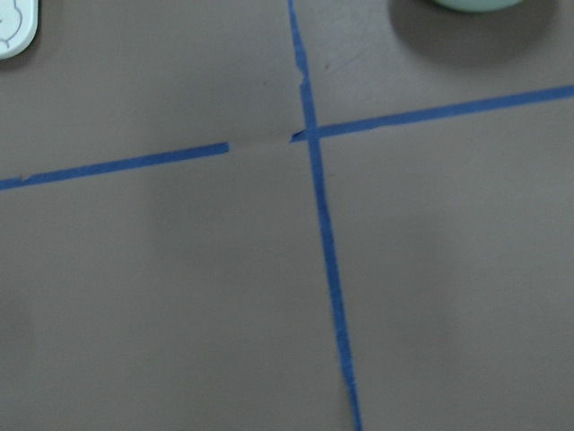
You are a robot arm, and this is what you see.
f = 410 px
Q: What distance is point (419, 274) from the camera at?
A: 32.1 centimeters
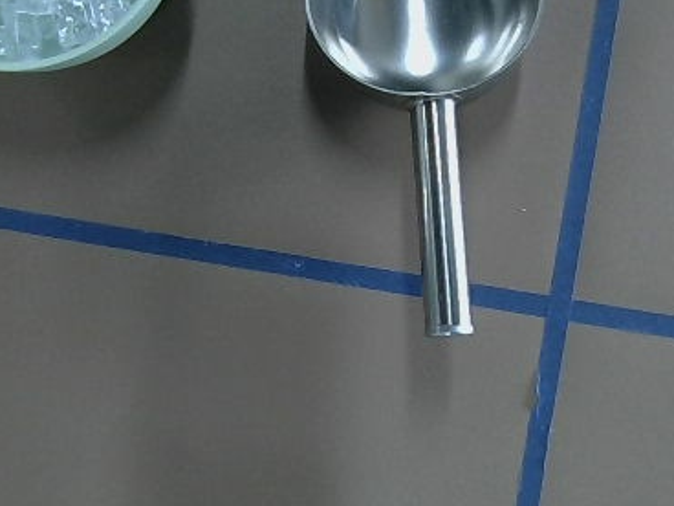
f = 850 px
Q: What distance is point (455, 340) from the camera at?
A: 37.7 centimeters
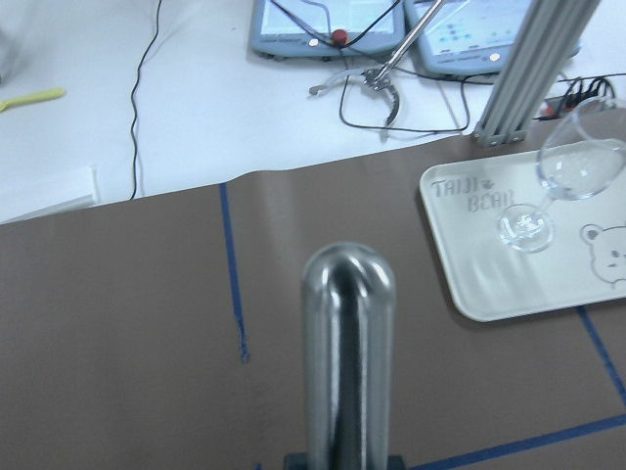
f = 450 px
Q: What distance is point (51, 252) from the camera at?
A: 59.3 centimeters
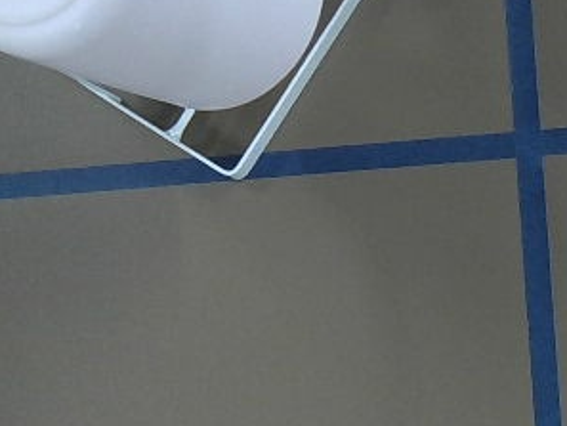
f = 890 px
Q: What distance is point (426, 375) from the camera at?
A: 33.1 centimeters
